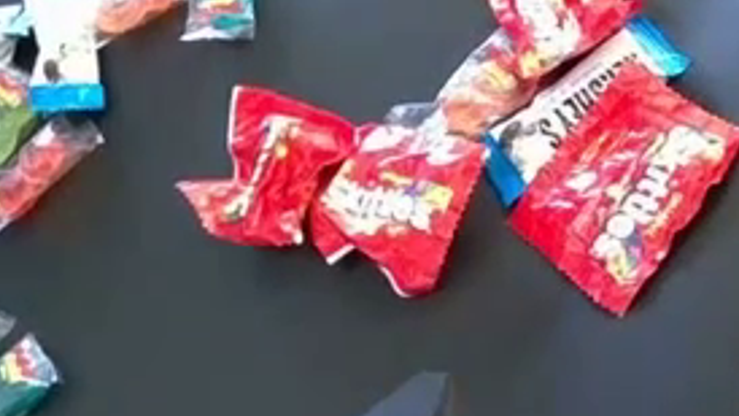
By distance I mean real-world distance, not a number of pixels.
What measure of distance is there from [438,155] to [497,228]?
0.127 feet

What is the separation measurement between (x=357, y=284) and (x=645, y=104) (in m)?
0.141

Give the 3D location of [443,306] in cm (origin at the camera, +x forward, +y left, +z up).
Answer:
(35.2, -3.1, -4.0)

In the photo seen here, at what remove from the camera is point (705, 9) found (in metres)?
0.350

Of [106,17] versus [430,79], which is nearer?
[430,79]

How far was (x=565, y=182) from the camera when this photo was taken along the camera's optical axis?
0.342 metres

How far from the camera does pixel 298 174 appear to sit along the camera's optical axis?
392 mm

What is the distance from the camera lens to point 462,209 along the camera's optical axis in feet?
1.145

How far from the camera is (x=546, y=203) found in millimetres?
344

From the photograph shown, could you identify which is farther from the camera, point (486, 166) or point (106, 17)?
point (106, 17)

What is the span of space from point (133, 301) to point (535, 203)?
0.190 m

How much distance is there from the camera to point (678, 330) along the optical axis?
0.301 metres

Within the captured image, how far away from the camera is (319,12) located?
0.443 meters

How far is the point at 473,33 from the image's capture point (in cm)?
40.1

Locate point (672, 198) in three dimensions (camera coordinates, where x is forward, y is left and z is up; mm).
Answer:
(307, -111, 4)

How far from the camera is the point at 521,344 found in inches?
12.99

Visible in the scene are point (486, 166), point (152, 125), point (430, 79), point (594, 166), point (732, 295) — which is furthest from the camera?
point (152, 125)

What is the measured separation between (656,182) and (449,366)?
0.353 ft

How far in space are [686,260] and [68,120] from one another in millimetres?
317

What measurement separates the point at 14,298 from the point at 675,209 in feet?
1.024

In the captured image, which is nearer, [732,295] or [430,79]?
[732,295]

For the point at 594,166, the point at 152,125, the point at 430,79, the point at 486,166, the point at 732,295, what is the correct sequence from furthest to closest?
the point at 152,125
the point at 430,79
the point at 486,166
the point at 594,166
the point at 732,295

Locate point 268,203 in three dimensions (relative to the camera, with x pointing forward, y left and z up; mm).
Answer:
(386, 41, 1)
